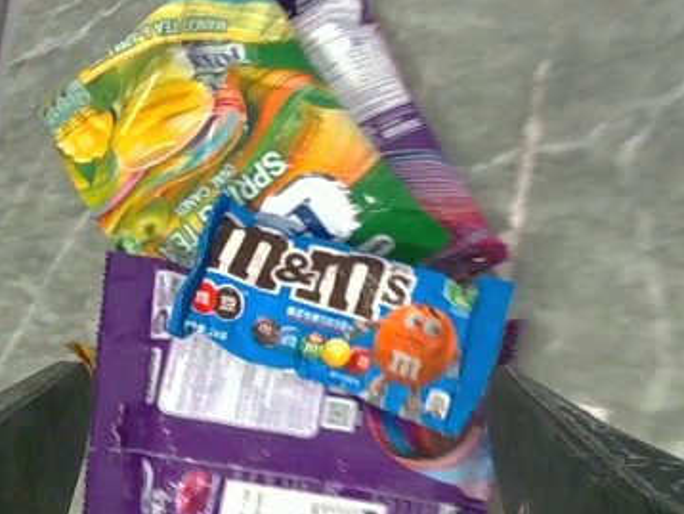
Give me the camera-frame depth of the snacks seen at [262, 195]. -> 30.4 centimeters
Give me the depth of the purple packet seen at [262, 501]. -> 27.0 centimeters
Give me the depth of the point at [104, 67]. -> 31.3 centimeters
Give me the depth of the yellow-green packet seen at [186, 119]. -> 30.9 centimeters
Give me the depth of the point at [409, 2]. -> 36.0 centimeters
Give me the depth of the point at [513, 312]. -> 32.9 centimeters
